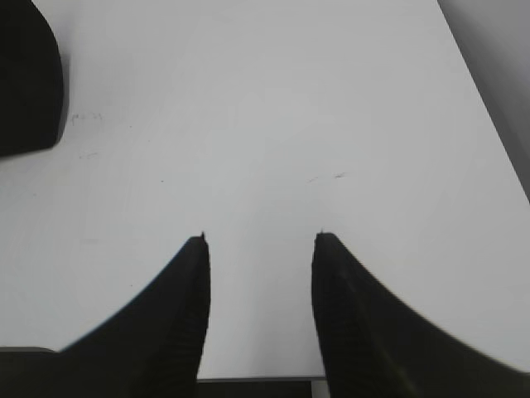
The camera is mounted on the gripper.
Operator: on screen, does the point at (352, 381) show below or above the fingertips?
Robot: below
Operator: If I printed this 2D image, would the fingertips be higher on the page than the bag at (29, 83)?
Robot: no
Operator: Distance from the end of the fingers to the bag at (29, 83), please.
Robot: 339mm
